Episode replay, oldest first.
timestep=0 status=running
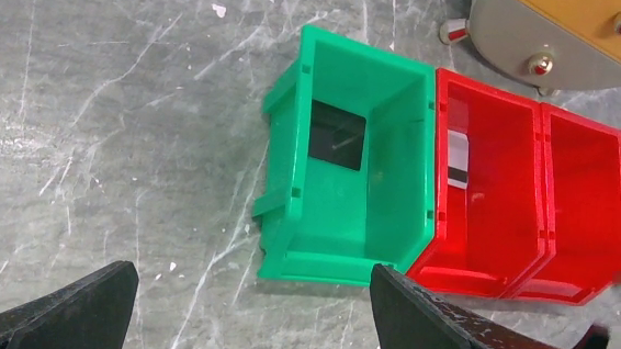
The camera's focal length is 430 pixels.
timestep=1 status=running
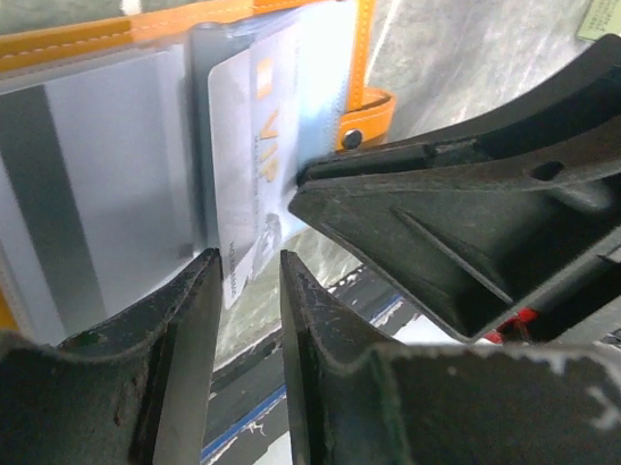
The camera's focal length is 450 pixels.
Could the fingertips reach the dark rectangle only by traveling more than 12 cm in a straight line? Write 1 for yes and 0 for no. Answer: 0
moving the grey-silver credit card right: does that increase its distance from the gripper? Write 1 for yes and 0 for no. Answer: 0
